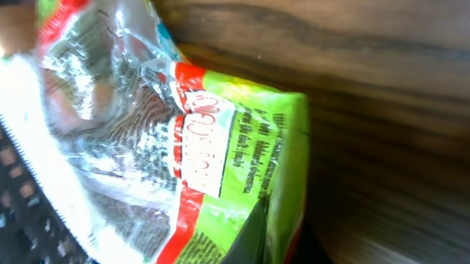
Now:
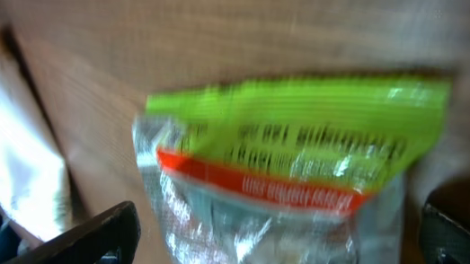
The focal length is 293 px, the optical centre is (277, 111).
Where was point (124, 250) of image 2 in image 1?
on the gripper
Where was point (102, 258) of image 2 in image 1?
on the gripper
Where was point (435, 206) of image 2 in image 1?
on the gripper
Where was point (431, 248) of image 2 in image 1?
on the gripper
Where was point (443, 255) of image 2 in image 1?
on the gripper
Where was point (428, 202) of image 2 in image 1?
on the gripper
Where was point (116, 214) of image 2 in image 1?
on the gripper
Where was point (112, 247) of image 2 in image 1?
on the gripper
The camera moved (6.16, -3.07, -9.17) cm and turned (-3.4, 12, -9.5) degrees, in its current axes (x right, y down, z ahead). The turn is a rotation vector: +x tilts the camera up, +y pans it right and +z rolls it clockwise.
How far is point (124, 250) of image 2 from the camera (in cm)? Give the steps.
Same point in image 1: it moves with the camera, so can't triangulate
Depth by eye ≈ 8.7 cm
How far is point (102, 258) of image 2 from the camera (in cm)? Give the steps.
Same point in image 1: it moves with the camera, so can't triangulate
Depth by eye ≈ 7.9 cm
